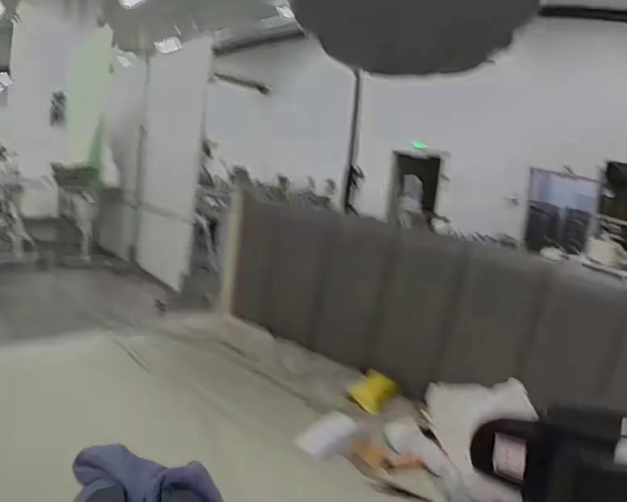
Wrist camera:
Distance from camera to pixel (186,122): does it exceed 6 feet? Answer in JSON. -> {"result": true}
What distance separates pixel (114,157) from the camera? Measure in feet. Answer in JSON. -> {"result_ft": 12.2}
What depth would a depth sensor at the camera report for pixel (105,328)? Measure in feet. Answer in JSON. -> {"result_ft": 7.4}
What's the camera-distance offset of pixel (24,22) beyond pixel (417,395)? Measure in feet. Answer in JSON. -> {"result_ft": 11.8}
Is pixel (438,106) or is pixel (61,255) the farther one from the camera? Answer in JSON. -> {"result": "pixel (438,106)"}
